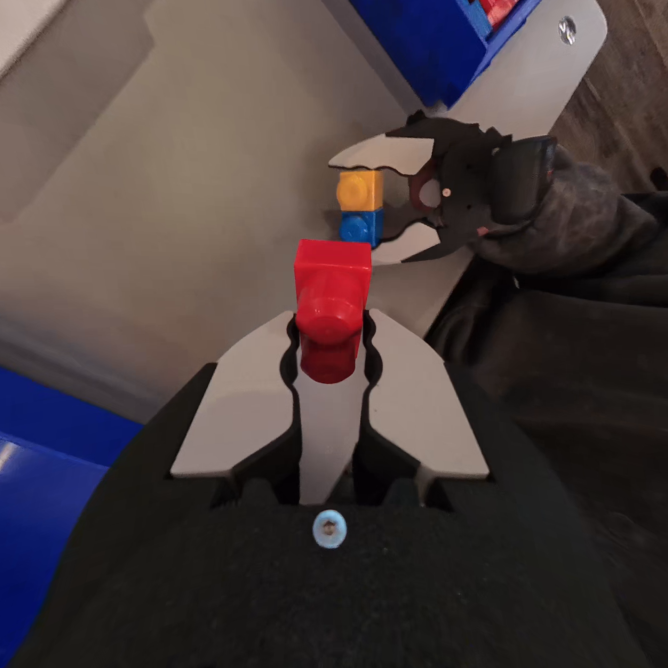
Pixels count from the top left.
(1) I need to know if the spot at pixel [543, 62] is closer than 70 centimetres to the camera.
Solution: Yes
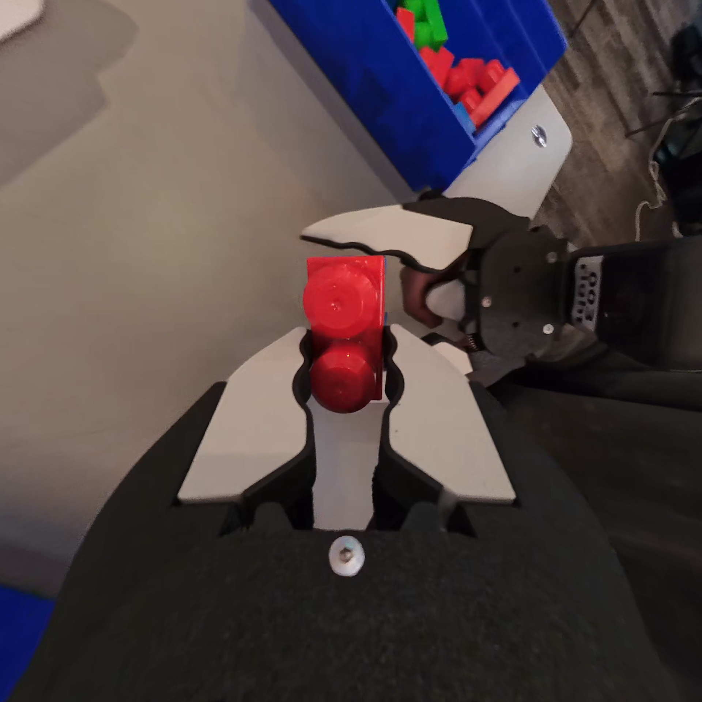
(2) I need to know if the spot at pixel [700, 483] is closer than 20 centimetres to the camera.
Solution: No
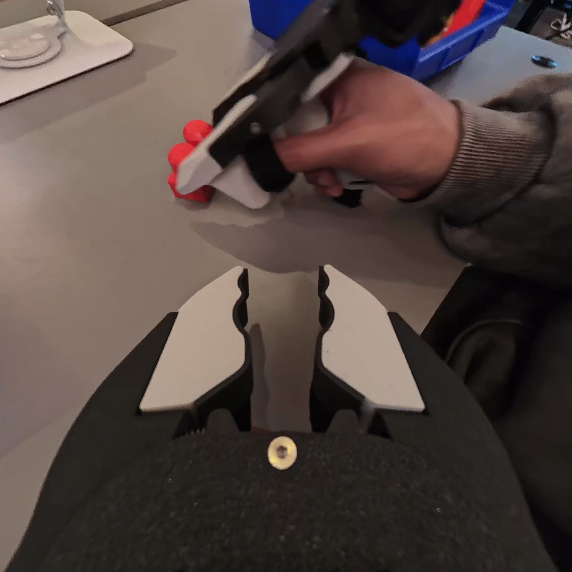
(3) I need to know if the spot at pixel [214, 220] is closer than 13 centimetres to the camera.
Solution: No
